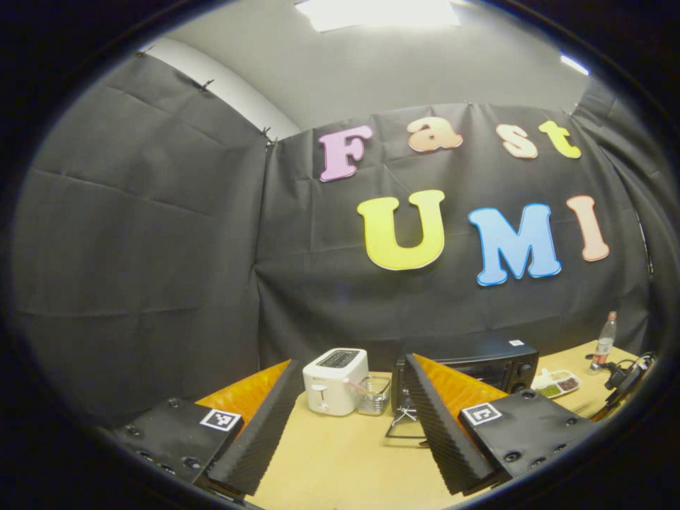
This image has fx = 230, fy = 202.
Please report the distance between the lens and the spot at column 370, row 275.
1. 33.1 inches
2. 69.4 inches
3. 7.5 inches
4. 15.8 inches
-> 1. 33.1 inches
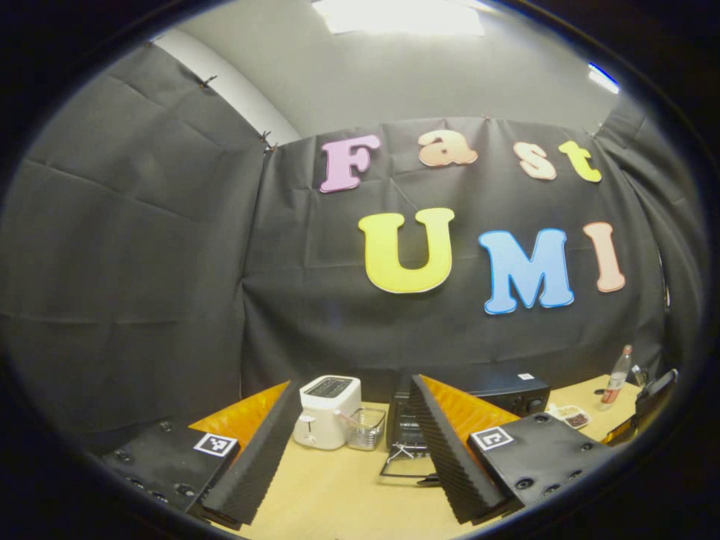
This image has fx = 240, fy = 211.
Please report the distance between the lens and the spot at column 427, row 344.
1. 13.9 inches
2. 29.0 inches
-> 2. 29.0 inches
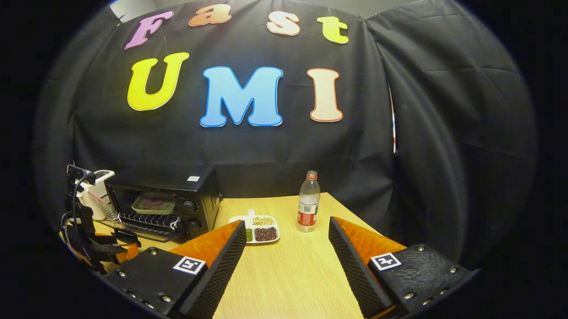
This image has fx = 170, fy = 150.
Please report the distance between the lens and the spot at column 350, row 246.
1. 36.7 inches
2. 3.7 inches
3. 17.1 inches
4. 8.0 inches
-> 2. 3.7 inches
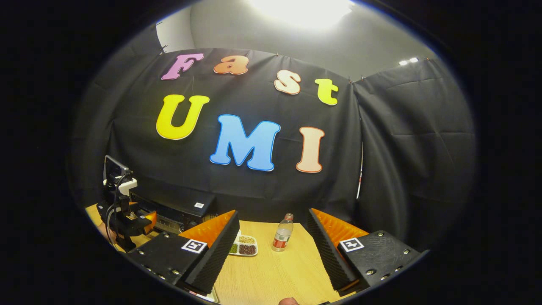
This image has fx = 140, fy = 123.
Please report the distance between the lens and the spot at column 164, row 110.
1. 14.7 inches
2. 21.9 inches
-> 2. 21.9 inches
